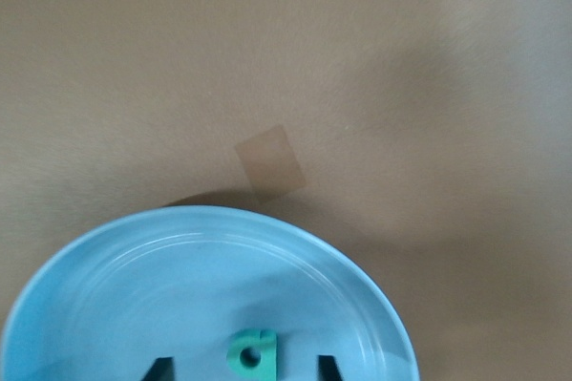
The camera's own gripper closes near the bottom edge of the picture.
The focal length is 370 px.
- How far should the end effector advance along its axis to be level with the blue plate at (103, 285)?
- 1.4 cm
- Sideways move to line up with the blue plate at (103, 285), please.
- left 6.8 cm
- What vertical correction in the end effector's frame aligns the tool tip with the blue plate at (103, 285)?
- up 3.6 cm
